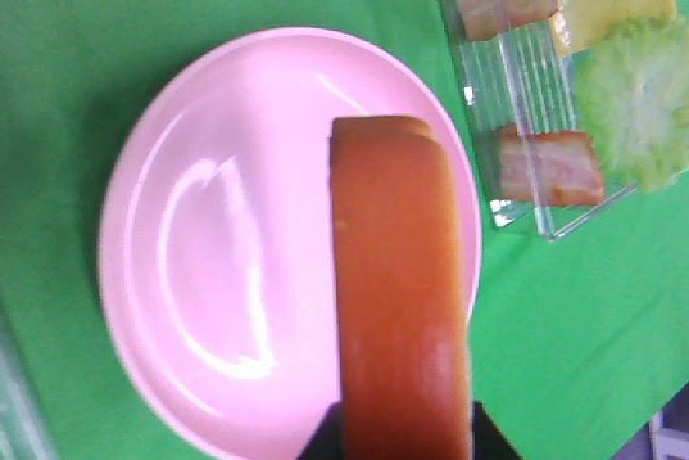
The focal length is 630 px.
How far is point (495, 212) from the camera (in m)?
0.43
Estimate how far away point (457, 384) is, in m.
0.09
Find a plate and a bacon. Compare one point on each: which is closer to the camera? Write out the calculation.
Plate: at (216, 273), depth ≈ 29.4 cm
Bacon: at (563, 159), depth ≈ 36.0 cm
Compare the depths: 29.4 < 36.0
Answer: plate
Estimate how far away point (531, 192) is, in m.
0.39
